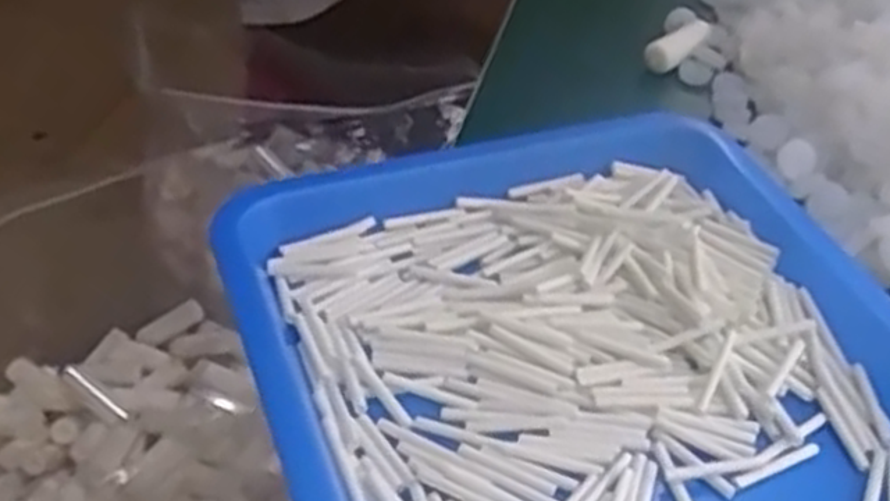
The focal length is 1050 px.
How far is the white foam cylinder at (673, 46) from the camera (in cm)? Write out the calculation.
Edge pixels: (645, 66), (711, 27)
Physical size ≈ 4.8 cm
Apparent size = √((711 - 645)² + (66 - 27)²) = 77 px
Distance = focal length · physical size / apparent size = 1050 · 4.8 / 77 = 65.5 cm
